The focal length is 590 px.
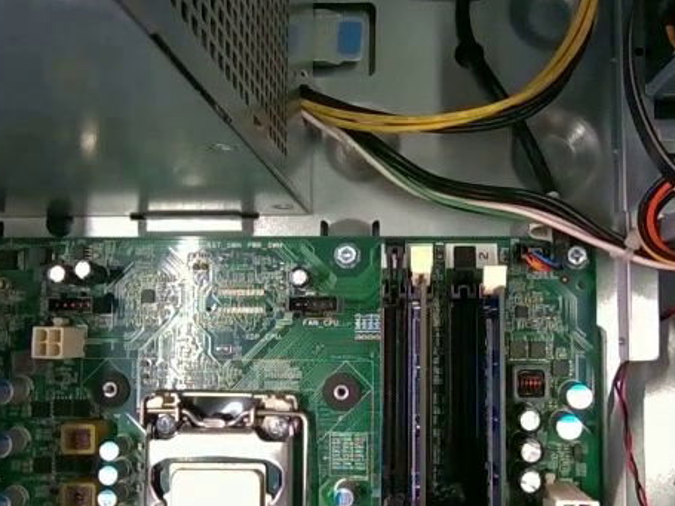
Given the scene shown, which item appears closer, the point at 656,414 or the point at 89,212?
the point at 656,414

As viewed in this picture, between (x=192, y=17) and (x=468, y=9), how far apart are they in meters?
0.136

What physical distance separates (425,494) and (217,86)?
0.381ft

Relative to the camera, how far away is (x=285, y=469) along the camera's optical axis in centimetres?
17.8

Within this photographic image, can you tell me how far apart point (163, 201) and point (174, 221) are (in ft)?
0.065

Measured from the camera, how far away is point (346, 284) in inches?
7.41

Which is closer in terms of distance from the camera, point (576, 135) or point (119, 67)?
point (119, 67)

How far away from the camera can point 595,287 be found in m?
0.179

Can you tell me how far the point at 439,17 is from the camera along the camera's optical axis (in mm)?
206

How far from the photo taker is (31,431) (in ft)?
0.636

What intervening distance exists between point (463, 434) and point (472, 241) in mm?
60

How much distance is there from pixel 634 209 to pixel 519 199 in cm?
3.9

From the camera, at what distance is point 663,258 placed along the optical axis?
160 mm

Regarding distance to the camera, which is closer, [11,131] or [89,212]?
[11,131]

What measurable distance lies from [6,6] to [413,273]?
11.9 centimetres

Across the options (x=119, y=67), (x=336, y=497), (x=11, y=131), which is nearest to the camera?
(x=119, y=67)

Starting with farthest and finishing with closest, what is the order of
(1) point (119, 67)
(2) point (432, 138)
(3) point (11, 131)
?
(2) point (432, 138), (3) point (11, 131), (1) point (119, 67)

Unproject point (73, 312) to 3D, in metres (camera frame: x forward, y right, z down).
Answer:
(0.197, -0.086, 0.020)

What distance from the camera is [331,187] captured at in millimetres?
203

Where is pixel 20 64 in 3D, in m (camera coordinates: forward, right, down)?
(0.089, -0.045, -0.027)

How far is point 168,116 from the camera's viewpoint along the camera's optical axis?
0.109 m

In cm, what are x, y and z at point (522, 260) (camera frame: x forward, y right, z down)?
(18.0, 5.8, 0.2)

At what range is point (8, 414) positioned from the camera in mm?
195
